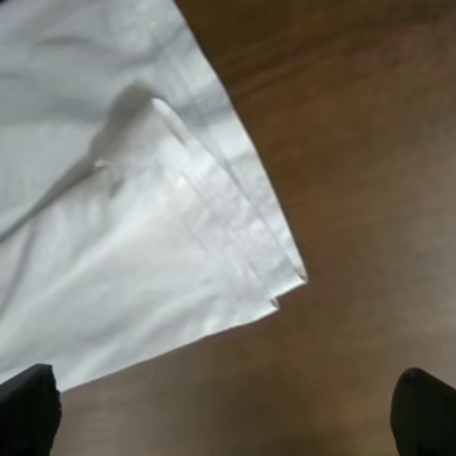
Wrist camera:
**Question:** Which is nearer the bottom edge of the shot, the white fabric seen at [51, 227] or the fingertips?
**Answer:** The fingertips

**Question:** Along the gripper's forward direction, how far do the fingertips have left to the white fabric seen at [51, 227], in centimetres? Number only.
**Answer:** 20.7

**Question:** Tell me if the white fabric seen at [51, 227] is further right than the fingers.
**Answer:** No

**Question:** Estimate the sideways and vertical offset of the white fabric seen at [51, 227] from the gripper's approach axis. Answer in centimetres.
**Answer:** 12.7 to the left and 5.2 down

